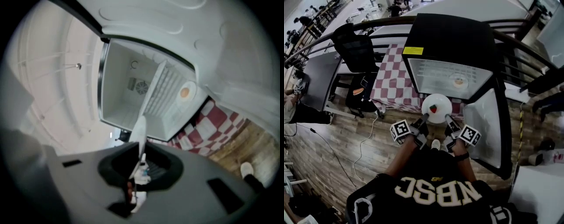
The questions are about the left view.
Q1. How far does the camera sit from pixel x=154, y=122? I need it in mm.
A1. Estimated at 464 mm.

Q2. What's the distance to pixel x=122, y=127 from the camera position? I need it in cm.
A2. I'd say 35.0 cm.

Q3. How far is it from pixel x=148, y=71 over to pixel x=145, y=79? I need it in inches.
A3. Best guess: 2.3 in.

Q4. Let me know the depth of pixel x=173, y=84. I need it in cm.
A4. 38.8 cm from the camera.

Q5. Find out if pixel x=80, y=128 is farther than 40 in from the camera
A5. yep

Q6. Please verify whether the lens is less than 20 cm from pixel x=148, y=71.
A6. nope

